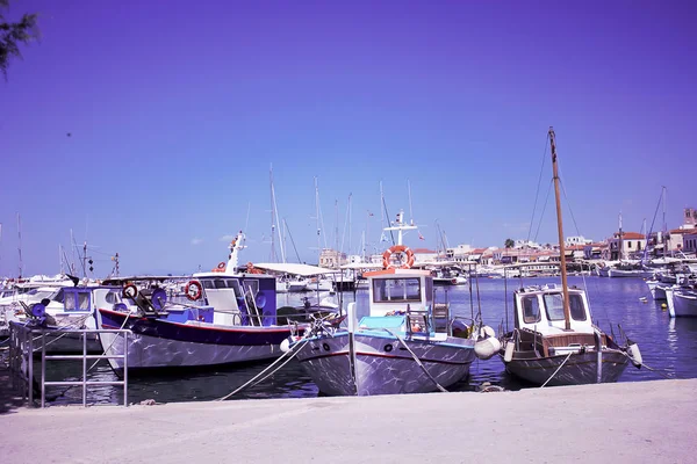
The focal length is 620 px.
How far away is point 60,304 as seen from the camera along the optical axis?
29.0 meters

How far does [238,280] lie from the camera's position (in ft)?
74.6

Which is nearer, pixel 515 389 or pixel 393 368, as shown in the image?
pixel 393 368

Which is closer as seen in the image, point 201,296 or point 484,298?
point 201,296

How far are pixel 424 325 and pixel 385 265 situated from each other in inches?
132

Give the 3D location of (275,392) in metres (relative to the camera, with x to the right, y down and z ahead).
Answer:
(-2.09, 4.63, 17.72)

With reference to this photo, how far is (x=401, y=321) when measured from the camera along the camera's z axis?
1534 centimetres

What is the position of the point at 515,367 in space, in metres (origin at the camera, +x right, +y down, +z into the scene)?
(4.50, 3.65, 16.62)

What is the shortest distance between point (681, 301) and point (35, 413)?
127 ft

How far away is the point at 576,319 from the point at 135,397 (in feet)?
41.1

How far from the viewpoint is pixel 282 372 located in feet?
69.2

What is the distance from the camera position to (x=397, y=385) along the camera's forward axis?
1418 cm

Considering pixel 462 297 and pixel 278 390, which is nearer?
pixel 278 390

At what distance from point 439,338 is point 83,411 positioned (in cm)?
807

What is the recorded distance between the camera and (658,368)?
2202 cm

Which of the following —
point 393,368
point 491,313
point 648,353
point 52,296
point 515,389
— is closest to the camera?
point 393,368

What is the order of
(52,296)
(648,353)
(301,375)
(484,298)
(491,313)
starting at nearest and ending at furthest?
1. (301,375)
2. (648,353)
3. (52,296)
4. (491,313)
5. (484,298)

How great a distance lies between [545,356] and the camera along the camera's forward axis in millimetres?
15453

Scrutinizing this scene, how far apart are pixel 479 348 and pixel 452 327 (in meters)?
3.38

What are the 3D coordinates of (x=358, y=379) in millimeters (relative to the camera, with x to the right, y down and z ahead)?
(222, 3326, 13828)

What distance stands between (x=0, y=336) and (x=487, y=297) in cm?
5550

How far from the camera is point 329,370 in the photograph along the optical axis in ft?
47.1

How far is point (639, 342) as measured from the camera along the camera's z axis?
28.9 meters
